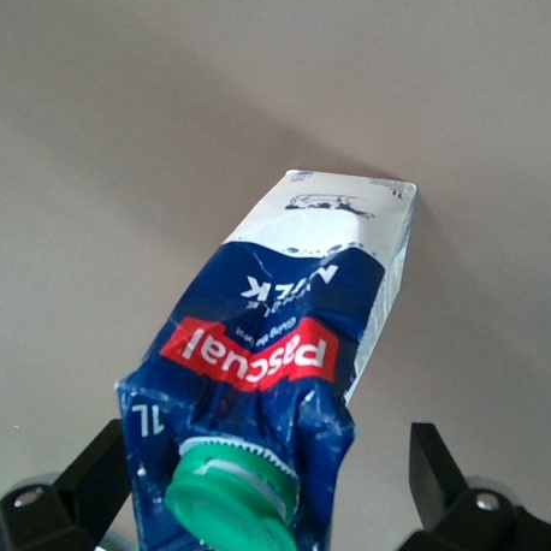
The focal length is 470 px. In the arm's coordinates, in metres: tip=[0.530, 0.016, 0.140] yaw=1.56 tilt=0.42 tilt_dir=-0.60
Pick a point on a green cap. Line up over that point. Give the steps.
Green cap: pixel (229, 496)
Where the gripper would land: (342, 262)
Offset right in the picture ≈ 0.007 m (measured parallel to the ground, though from here the point appears left of the landing spot)
Offset up in the picture ≈ 0.039 m (measured parallel to the ground, though from here the point appears below the landing spot)
Picture right, in the arm's axes = (cos(yaw), sin(yaw)) = (cos(1.56), sin(1.56)) = (0.011, 1.000)
Picture up, in the arm's axes = (-sin(yaw), cos(yaw)) = (-1.000, 0.011)
Move = offset right * picture right + offset up * picture up = 0.007 * (0.011, 1.000) + 0.039 * (-1.000, 0.011) = (-0.039, 0.007) m
New position = tip + move = (0.530, 0.016) + (-0.039, 0.007) = (0.491, 0.023) m
Distance to move = sqrt((-0.039)^2 + 0.007^2) = 0.040 m
Lined up to begin with (within 0.02 m)? 0.040 >= 0.02, so no
